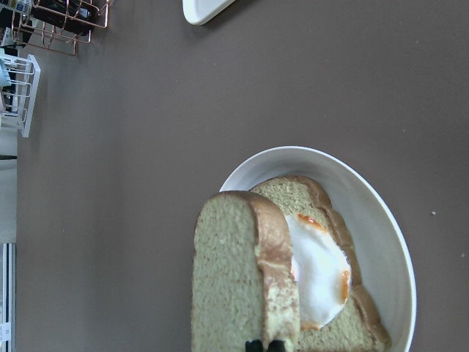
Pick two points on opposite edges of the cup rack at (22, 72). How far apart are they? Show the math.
True size ≈ 24.2 cm
Edges: (20, 58), (20, 130)
Size in the image = 130 - 58 = 72 px
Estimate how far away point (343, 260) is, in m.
0.232
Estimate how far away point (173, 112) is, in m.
0.446
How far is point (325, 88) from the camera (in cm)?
27.8
